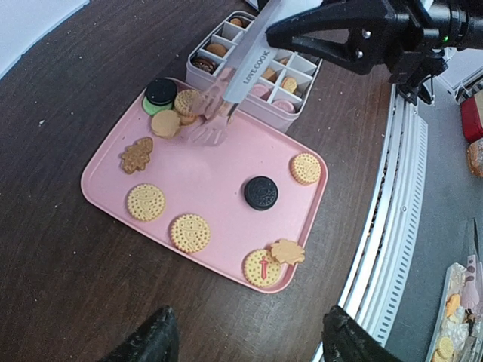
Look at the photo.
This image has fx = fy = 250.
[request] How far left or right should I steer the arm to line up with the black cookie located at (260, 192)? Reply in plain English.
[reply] Close to 1.3 cm to the right.
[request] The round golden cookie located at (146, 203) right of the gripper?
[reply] nope
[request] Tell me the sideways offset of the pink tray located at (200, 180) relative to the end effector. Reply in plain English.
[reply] 6.7 cm to the left, more or less.
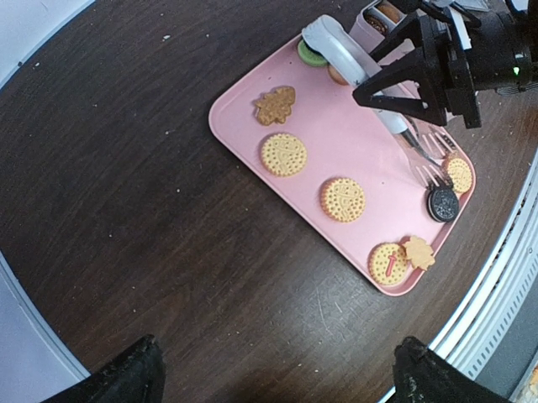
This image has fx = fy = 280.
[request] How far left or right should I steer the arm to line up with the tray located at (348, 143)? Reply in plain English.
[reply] Close to 7.9 cm to the right.
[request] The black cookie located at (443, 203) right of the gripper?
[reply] yep
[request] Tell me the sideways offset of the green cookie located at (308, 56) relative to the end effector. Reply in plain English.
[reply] 3.5 cm to the right, more or less.
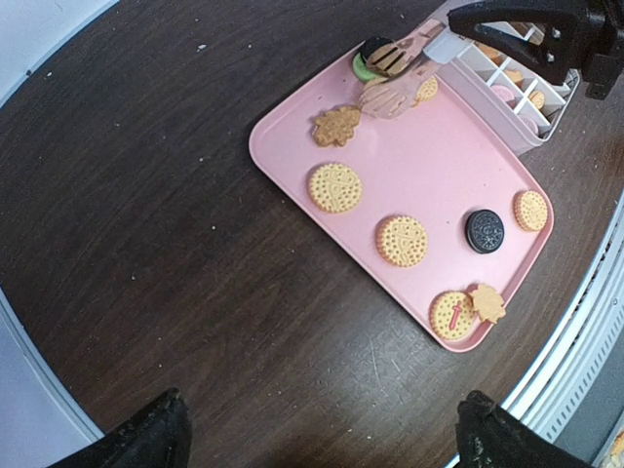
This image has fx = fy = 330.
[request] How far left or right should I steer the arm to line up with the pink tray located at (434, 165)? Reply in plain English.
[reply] Close to 11.4 cm to the right.
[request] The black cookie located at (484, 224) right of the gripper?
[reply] yep
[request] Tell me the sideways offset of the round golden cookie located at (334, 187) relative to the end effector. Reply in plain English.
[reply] 0.9 cm to the right, more or less.
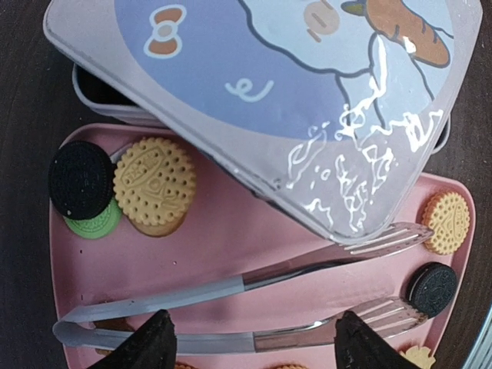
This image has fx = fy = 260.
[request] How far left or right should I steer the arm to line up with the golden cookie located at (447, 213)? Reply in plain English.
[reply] Close to 13.6 cm to the right.
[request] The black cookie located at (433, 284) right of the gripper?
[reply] yep
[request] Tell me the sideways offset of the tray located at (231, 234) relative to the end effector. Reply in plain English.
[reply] 1.4 cm to the left, more or less.
